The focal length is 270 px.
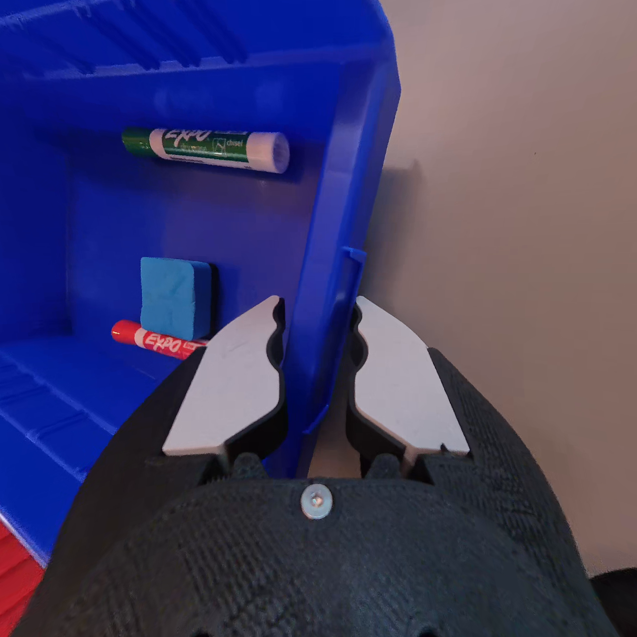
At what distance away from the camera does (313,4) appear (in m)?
0.072

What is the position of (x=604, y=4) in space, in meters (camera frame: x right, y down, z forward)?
(0.102, -0.112, 0.096)

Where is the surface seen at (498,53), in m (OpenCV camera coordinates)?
(0.074, -0.109, 0.110)

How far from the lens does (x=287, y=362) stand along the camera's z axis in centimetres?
11.0

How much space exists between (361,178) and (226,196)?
0.344ft

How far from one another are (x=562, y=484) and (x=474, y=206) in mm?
131

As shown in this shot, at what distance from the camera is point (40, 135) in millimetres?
207

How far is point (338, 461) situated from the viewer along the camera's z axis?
166mm

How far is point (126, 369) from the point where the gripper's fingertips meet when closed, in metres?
0.190

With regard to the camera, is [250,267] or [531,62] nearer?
[531,62]

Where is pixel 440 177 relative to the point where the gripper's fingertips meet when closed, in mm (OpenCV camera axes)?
(57, -56, -20)

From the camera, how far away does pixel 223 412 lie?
0.071 meters

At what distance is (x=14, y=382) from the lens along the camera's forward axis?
0.634ft

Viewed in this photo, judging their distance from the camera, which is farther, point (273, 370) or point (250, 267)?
point (250, 267)

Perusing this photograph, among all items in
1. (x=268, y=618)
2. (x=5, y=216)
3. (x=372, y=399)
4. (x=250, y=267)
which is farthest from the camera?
(x=5, y=216)

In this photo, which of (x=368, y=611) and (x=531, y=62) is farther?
(x=531, y=62)

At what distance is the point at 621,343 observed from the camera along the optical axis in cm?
10.6

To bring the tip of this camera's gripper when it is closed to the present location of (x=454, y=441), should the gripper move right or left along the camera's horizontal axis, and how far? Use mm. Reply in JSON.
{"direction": "right", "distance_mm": 33}

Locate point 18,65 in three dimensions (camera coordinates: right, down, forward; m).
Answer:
(-0.154, -0.130, 0.137)

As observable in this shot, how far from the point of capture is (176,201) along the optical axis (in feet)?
0.592

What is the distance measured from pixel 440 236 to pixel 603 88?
72mm

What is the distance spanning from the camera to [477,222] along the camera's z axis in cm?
12.0

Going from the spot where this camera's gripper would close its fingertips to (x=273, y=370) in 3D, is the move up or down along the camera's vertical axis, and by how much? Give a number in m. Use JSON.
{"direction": "down", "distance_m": 0.025}

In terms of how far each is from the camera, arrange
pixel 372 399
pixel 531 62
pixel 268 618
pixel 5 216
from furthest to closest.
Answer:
pixel 5 216
pixel 531 62
pixel 372 399
pixel 268 618

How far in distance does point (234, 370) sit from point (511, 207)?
130mm

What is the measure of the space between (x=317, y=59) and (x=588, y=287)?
13.3 centimetres
